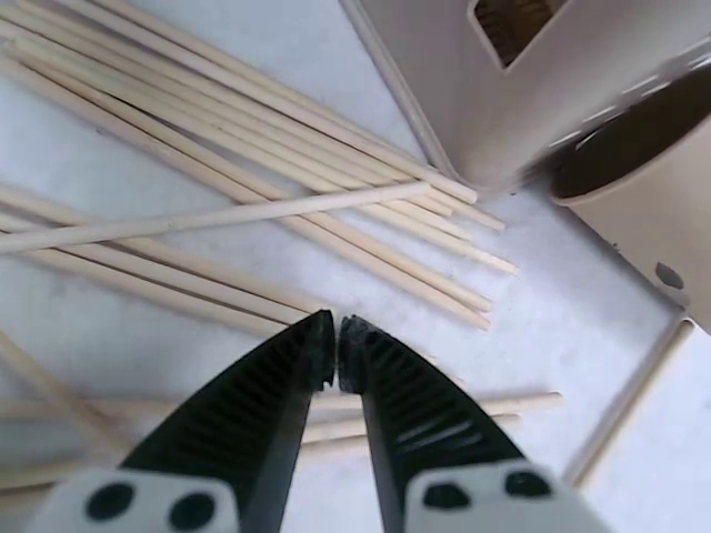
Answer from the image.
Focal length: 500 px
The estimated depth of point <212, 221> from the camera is 17.4 cm.
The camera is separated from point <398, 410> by 9.9 cm.
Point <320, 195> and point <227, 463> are 11.8 cm apart.
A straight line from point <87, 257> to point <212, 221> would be 4.0 cm long.
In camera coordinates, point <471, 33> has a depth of 15.7 cm.
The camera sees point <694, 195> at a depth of 16.1 cm.
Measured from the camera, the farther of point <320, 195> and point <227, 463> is point <320, 195>.
